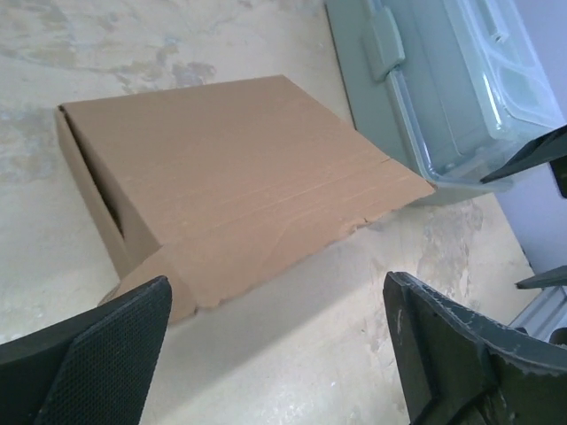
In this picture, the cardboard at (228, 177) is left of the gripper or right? left
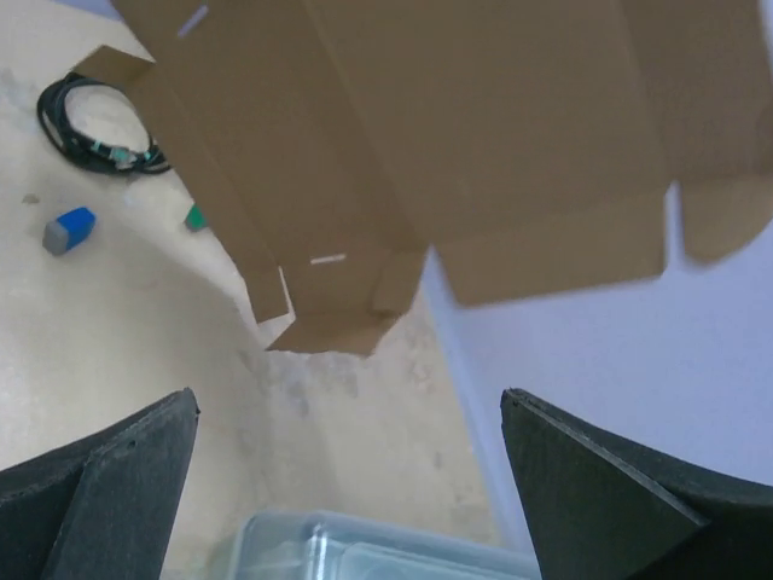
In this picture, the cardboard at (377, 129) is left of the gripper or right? right
